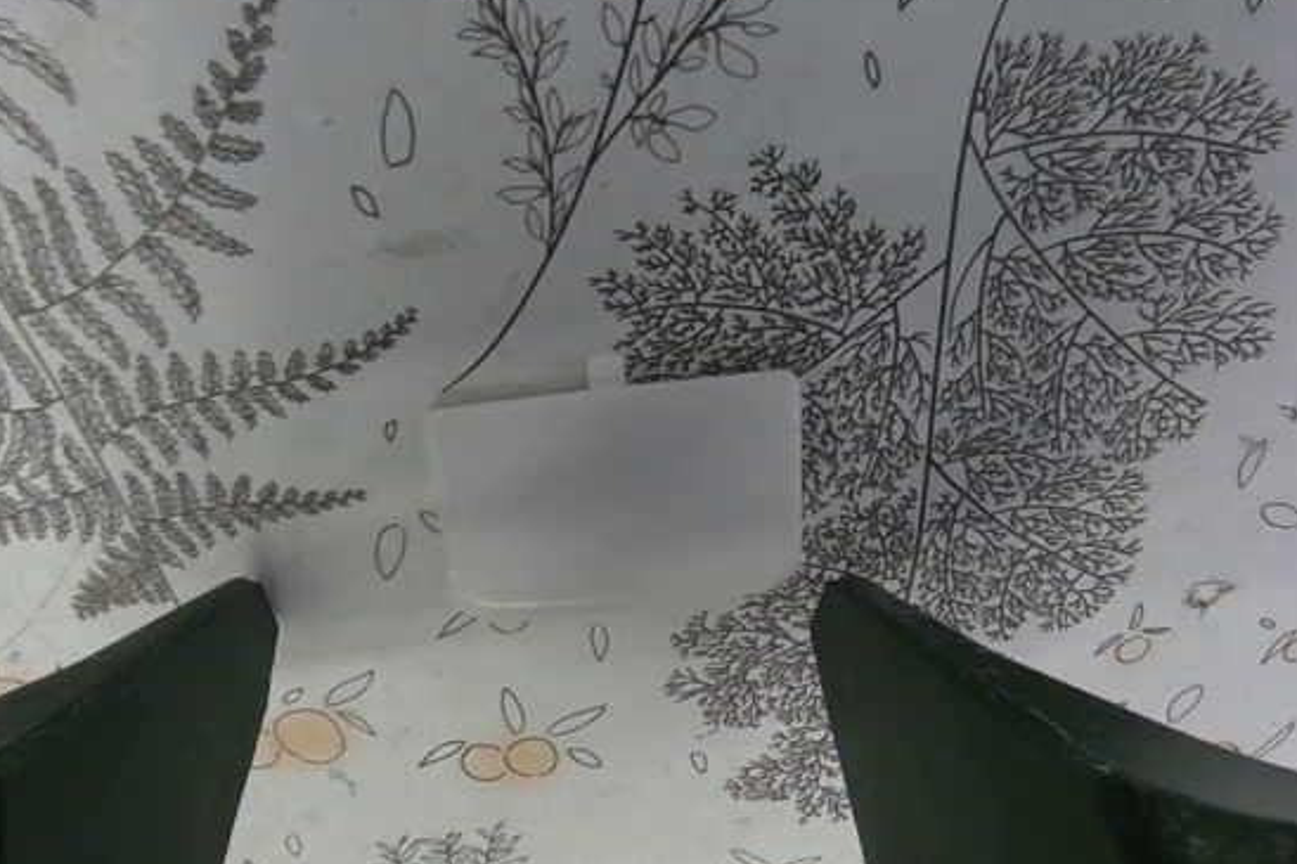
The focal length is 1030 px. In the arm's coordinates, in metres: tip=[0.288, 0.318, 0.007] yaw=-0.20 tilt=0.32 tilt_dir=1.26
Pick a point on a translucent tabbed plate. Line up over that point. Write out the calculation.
Translucent tabbed plate: pixel (611, 493)
Spot straight below the gripper: (541, 593)
Offset right in the image ≈ 0.010 m
Offset up in the image ≈ 0.019 m
Image right, in the arm's axes = (cos(yaw), sin(yaw)) = (cos(-0.20), sin(-0.20)) = (0.980, -0.199)
Image up, in the arm's axes = (-sin(yaw), cos(yaw)) = (0.199, 0.980)
Move = offset right * image right + offset up * image up = 0.010 * (0.980, -0.199) + 0.019 * (0.199, 0.980) = (0.014, 0.017) m
Goal = tip + move = (0.288, 0.318) + (0.014, 0.017) = (0.302, 0.335) m
Length of the move = sqrt(0.014^2 + 0.017^2) = 0.022 m
Lined up before the move (within 0.02 m)? 0.022 >= 0.02, so no
